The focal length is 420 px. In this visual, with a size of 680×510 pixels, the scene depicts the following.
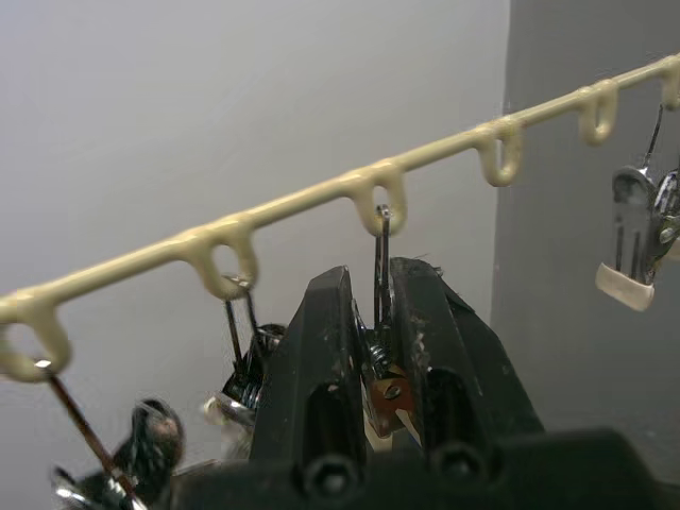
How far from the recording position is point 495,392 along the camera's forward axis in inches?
2.52

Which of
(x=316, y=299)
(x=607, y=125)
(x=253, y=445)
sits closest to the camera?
(x=253, y=445)

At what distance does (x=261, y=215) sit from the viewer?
0.12 m

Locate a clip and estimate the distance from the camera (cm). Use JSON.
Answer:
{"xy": [379, 355], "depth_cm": 8.9}

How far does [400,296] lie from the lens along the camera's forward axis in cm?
8.5

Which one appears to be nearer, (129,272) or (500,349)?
(500,349)

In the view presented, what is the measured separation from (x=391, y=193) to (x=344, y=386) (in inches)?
2.69

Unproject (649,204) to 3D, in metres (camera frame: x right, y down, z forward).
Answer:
(0.127, -0.020, 0.175)

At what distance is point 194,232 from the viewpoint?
4.60 inches

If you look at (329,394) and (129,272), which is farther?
(129,272)

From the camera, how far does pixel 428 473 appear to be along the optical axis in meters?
0.05

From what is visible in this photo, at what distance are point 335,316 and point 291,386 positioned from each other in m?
0.02

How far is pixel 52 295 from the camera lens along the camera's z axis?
11.1 cm

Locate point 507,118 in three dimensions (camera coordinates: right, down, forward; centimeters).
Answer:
(5.5, -4.6, 14.4)

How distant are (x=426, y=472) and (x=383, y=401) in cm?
3.8

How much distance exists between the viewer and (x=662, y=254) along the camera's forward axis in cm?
18.2

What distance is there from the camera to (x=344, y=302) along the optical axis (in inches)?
3.55
